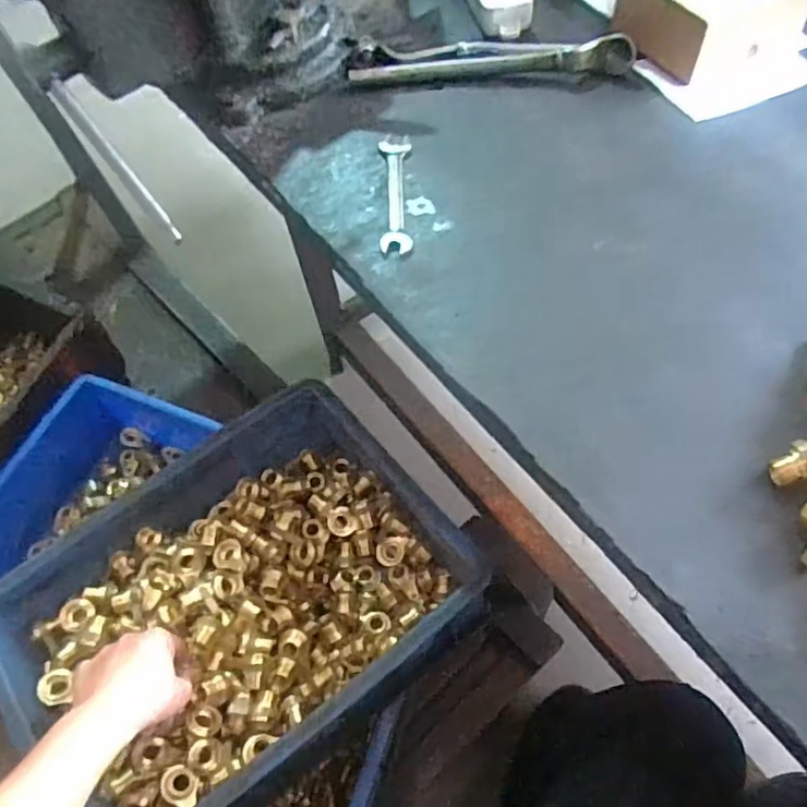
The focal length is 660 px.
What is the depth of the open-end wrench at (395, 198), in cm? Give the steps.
Opposite edges: (395, 140), (397, 256)
Physical size parallel to the image plane: about 10.3 cm
Size in pixels = sqrt((397 - 395)^2 + (256 - 140)^2) = 116 px
Depth = focal length * physical size / size in pixels = 660 * 10.3 / 116 = 58.6 cm
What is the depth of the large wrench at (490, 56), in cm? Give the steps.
Opposite edges: (347, 66), (637, 56)
Physical size parallel to the image plane: about 28.5 cm
Size in pixels = sqrt((637 - 347)^2 + (66 - 56)^2) = 290 px
Depth = focal length * physical size / size in pixels = 660 * 28.5 / 290 = 64.9 cm
